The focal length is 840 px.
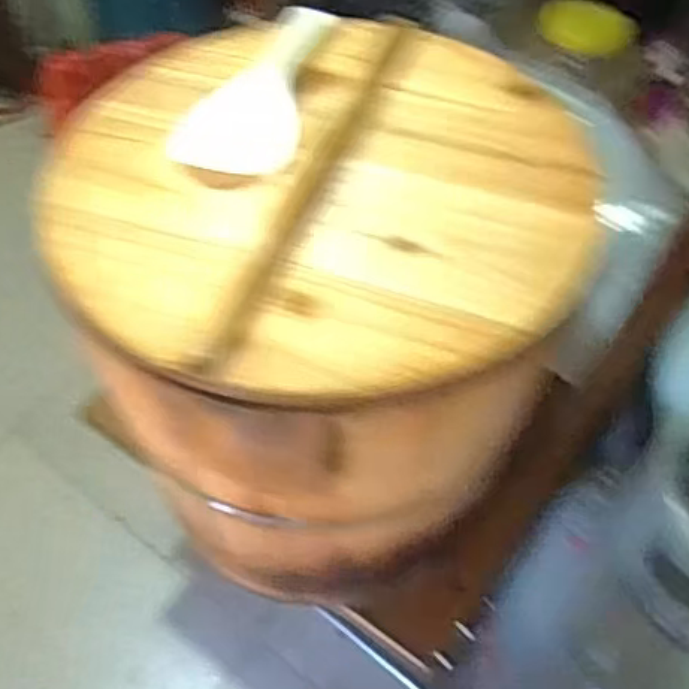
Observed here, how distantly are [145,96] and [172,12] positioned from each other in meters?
1.667

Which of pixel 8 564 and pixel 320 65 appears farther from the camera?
pixel 8 564

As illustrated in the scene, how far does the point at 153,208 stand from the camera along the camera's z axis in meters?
0.570

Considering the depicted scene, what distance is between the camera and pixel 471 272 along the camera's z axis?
53.9 centimetres

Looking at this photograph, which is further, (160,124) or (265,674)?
(265,674)

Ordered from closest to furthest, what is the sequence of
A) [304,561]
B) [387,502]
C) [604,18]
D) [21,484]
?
[387,502]
[304,561]
[21,484]
[604,18]

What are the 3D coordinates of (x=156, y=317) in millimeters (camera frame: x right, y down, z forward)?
(-116, -17, 510)

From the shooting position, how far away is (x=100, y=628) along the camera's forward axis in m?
1.332

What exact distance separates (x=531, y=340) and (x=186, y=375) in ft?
0.673

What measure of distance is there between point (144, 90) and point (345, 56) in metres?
0.169

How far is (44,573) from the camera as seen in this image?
1383mm

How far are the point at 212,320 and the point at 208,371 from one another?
0.040 metres

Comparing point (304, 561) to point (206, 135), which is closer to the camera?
point (206, 135)

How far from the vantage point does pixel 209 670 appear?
128.6cm

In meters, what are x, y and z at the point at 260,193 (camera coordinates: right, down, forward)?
(-0.059, -0.106, 0.584)

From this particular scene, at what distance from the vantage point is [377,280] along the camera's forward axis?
54.1 cm

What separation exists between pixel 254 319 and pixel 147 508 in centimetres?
100.8

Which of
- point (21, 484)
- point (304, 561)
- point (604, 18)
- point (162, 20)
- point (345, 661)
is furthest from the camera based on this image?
point (162, 20)

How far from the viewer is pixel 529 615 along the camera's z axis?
97.6 centimetres

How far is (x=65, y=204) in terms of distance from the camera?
559 mm

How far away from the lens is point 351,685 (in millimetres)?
1251

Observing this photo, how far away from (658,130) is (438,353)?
3.722 feet

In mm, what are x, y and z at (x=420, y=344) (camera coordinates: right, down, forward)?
(44, 0, 499)
